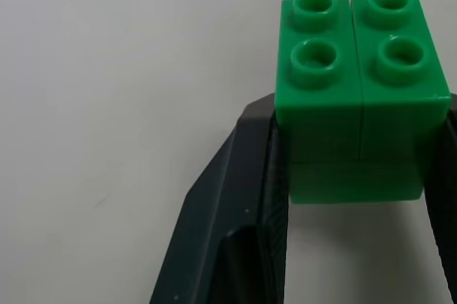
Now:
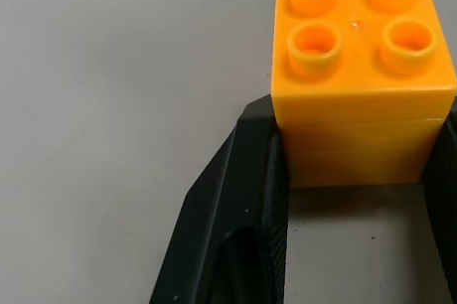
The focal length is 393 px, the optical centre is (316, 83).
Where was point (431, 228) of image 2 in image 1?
on the gripper
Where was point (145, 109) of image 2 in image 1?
hidden
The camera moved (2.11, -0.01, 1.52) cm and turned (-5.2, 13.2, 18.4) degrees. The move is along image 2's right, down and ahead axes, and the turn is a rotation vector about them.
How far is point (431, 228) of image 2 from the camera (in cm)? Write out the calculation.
In image 1: it moves with the camera, so can't triangulate
Depth ≈ 8.3 cm
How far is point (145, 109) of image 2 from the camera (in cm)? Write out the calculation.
In image 1: hidden, so can't triangulate
Depth ≈ 11.1 cm
